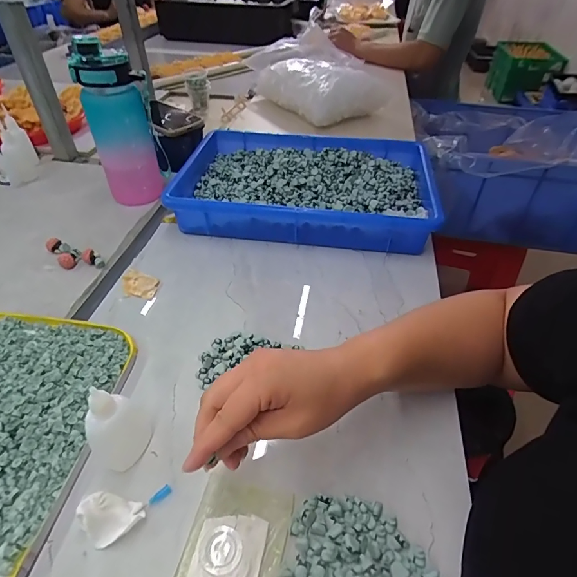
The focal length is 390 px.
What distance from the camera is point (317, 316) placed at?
450 millimetres

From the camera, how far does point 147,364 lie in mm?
399

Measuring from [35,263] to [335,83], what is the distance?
695mm

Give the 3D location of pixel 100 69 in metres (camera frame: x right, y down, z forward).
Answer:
(-0.242, -0.281, 0.502)

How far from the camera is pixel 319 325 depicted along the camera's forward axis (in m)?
0.441

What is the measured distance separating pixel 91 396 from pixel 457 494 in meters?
0.289

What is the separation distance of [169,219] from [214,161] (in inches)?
5.95

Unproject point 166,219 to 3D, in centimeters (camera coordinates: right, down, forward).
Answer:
(-18.8, -10.7, 60.2)

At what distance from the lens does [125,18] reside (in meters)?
0.805

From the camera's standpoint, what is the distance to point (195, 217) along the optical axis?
0.532m

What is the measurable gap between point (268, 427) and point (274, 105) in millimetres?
877

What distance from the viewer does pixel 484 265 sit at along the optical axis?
1581 mm

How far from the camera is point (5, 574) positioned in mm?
270

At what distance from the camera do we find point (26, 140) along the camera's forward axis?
69.1 centimetres

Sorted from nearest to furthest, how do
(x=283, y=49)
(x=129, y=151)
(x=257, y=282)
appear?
(x=257, y=282) < (x=129, y=151) < (x=283, y=49)

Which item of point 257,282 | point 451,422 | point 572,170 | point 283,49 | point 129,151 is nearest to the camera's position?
point 451,422

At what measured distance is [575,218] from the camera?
3.203ft

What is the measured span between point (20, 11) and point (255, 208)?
0.477 m

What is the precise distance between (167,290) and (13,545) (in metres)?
0.277

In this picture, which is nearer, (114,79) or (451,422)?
(451,422)

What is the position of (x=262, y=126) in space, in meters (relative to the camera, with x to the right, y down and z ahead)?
(-0.061, -0.378, 0.913)

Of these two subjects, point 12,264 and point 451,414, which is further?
point 12,264

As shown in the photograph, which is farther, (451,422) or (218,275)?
(218,275)
